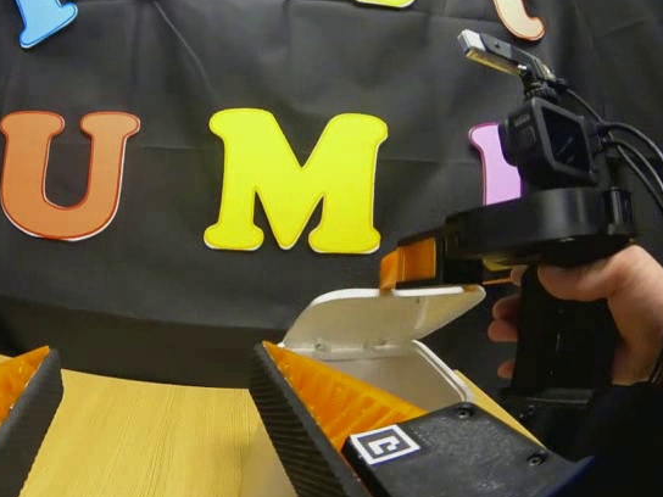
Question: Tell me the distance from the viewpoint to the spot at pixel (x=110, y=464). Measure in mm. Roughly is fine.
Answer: about 443 mm

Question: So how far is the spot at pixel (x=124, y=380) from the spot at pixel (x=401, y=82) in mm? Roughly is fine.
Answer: about 886 mm

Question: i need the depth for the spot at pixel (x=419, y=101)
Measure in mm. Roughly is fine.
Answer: about 726 mm

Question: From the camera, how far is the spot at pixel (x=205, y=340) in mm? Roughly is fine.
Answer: about 702 mm

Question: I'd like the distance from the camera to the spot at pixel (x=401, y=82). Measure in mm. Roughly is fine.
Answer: about 718 mm

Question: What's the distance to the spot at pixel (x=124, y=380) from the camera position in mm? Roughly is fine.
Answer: about 674 mm

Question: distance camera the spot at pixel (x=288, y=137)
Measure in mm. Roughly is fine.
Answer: about 678 mm

